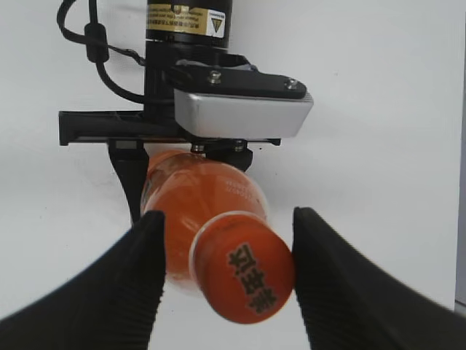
| TCP to the yellow arm sticker at (187, 16) along tool axis | 5.1 in |
| lateral correction for the yellow arm sticker at (187, 16) | left |
| the cap at (249, 275) left/right from fingers | 0.2 in to the right |
| gripper line to the yellow arm sticker at (187, 16), vertical (wrist cam) | 2.5 in up |
